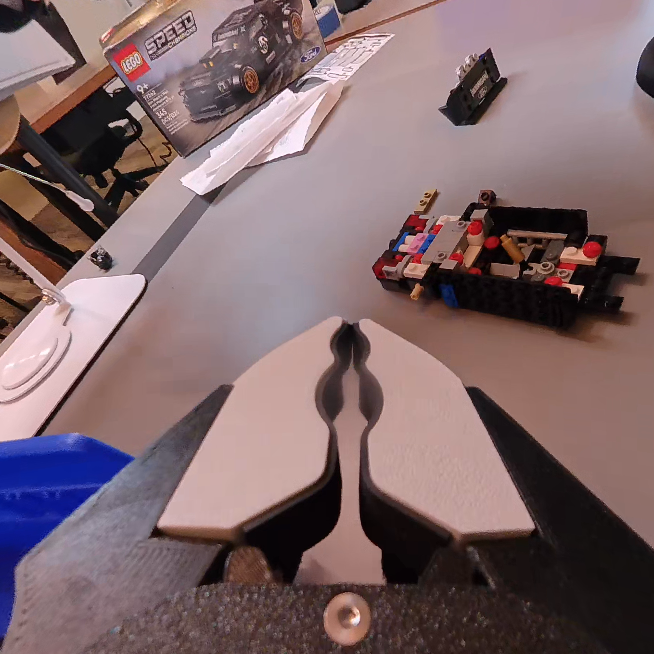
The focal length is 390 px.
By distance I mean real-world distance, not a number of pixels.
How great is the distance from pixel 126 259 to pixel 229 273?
0.193 meters

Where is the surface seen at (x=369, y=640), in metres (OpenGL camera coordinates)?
(0.005, -0.038, -0.045)

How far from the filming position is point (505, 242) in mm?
194

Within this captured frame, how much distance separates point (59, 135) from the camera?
152.8 cm

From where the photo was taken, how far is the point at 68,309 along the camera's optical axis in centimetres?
43.1

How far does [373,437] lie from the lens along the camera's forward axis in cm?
7.8

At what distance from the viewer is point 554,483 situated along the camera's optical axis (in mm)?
67

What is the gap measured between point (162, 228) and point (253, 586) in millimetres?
487

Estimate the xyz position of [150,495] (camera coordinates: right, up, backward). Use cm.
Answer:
(-3.1, -3.0, -6.9)

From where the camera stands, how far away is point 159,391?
0.288 meters

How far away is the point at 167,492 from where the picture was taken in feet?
0.226

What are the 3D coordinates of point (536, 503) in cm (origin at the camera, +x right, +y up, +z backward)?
(3.7, -3.1, -6.3)

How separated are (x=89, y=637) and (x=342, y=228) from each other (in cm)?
29.1

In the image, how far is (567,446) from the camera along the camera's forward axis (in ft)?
0.478

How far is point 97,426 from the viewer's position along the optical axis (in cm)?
29.5
